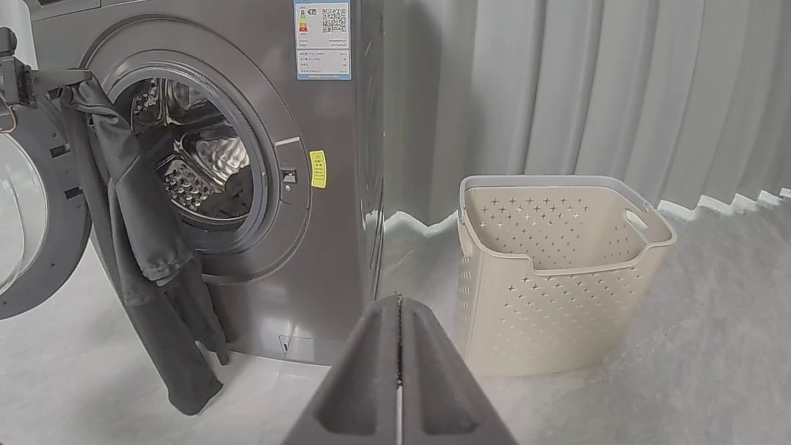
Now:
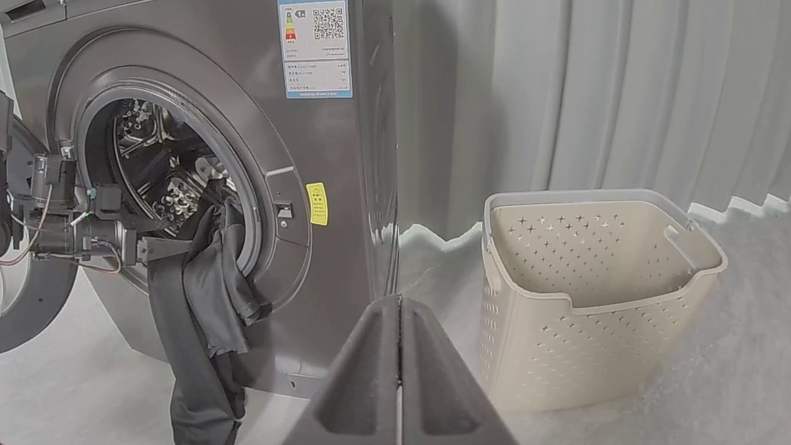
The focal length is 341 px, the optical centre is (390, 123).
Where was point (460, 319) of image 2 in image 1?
[440, 294]
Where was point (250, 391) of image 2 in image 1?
[240, 354]
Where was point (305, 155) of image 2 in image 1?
[309, 128]
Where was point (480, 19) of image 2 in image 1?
[462, 22]
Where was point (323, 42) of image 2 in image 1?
[329, 35]
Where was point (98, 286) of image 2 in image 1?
[104, 258]
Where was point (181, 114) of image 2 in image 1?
[203, 92]
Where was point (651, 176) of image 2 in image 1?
[621, 172]
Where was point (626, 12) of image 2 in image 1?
[596, 18]
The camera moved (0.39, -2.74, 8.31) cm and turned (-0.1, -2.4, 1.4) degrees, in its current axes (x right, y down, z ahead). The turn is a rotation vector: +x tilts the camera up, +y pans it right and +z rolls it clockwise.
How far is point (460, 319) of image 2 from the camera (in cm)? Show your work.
In image 1: (440, 294)
Lens distortion: too large to triangulate
Estimated depth ≈ 74.7 cm
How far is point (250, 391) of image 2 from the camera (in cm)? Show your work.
In image 1: (240, 354)
Lens distortion: too large to triangulate
Estimated depth ≈ 55.6 cm
